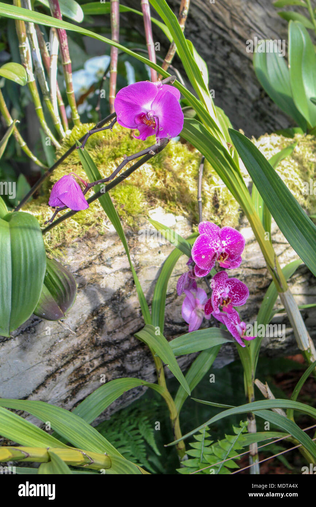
### What is the maximum extent of the broad green leaf @ 115,221 in mm?
About 251 mm.

### Before I pick it up, is the purple orchid flower @ 149,109 wider than 100 mm? Answer yes or no.
No.

